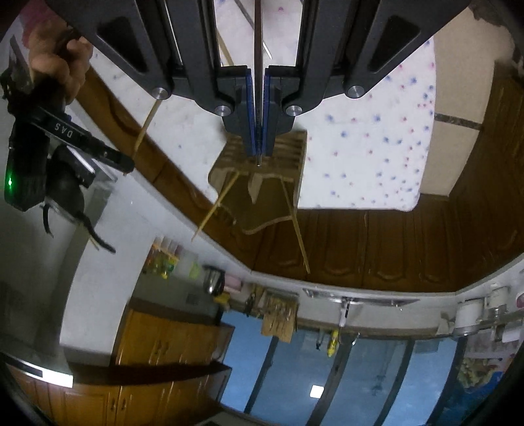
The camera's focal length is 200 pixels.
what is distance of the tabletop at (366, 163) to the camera 353 millimetres
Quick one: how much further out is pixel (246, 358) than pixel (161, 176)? 909 millimetres
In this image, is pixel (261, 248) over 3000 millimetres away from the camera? no
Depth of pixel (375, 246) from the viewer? 1099 millimetres
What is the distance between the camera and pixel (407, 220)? 1097 millimetres
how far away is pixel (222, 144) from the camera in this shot 435 millimetres
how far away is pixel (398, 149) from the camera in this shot 294 millimetres
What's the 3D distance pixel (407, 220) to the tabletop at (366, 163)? 1103 millimetres
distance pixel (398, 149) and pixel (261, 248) 1178 millimetres
